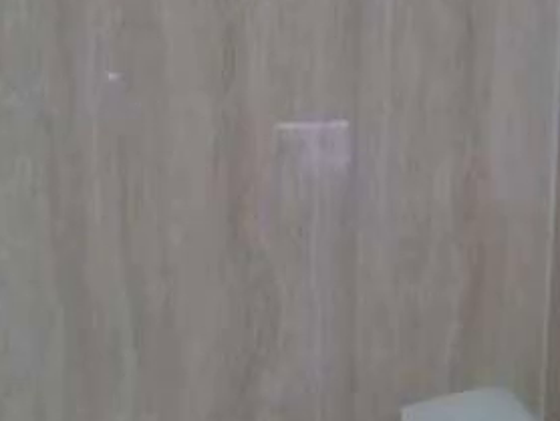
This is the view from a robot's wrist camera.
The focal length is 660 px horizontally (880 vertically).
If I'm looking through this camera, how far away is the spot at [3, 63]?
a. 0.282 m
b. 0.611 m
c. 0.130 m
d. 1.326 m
b.
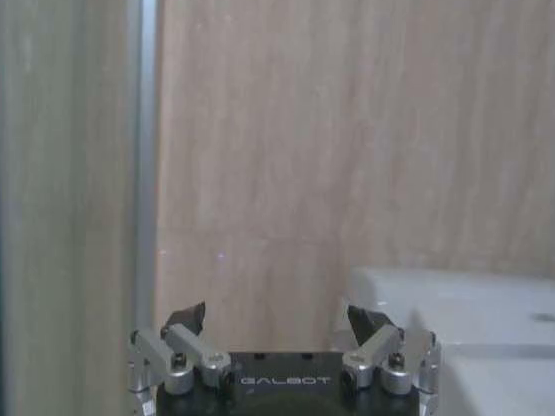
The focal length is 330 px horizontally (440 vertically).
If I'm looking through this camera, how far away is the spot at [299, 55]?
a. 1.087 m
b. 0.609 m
b.
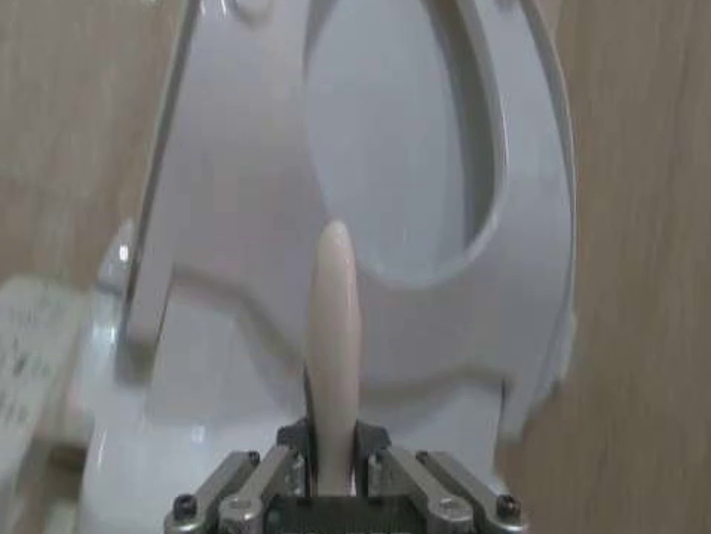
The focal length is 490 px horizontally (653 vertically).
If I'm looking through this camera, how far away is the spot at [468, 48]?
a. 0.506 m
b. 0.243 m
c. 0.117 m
a.
